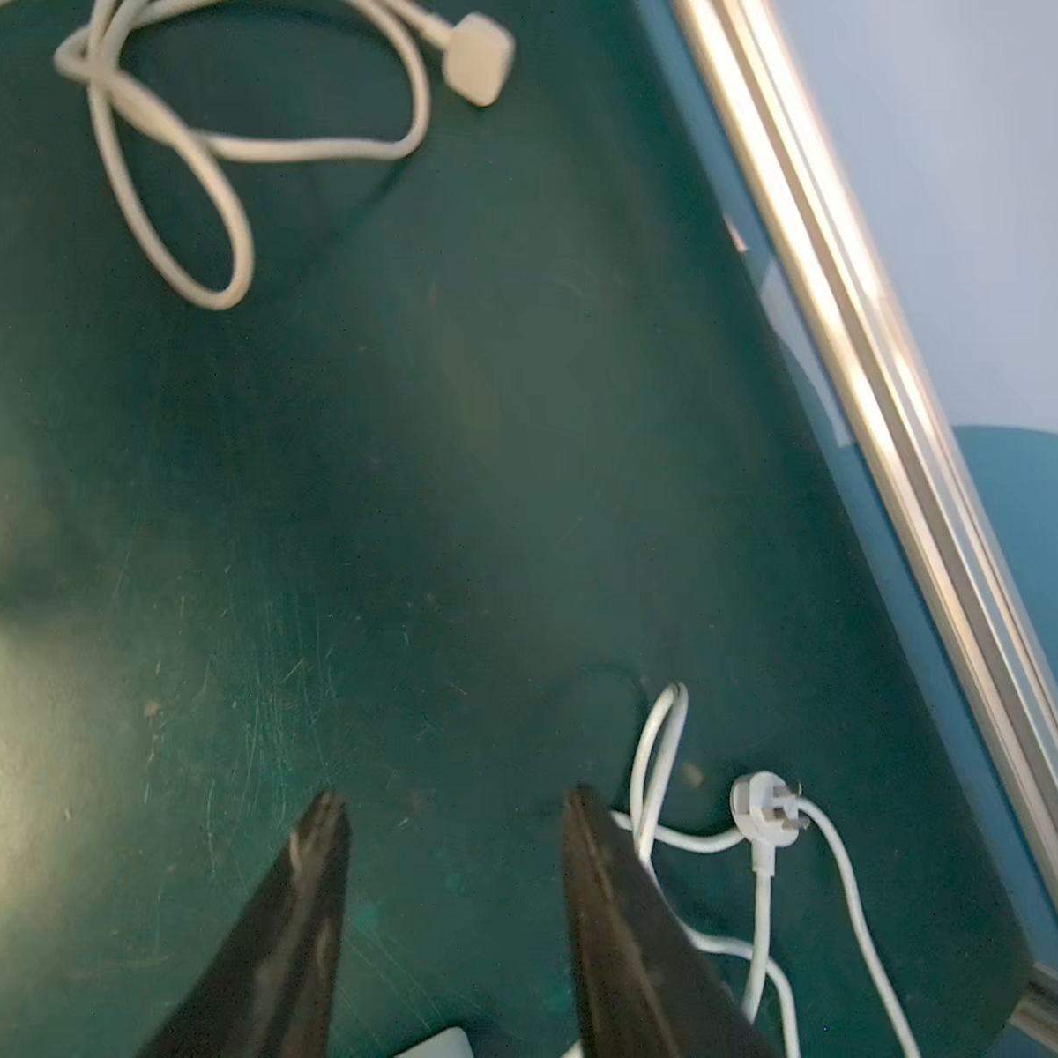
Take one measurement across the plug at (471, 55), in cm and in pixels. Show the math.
True size ≈ 3.9 cm
Endpoints: (447, 42), (508, 75)
Size in the image = √((508 - 447)² + (75 - 42)²) = 69 px
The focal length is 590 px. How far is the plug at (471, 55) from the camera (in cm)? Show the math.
Depth = focal length · true size / size in the image = 590 · 3.9 / 69 = 33.3 cm
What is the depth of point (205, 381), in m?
0.295
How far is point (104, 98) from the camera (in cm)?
28.8
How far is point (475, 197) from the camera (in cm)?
34.7
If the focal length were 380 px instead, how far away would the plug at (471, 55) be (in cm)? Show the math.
Depth = focal length · true size / size in the image = 380 · 3.9 / 69 = 21.5 cm
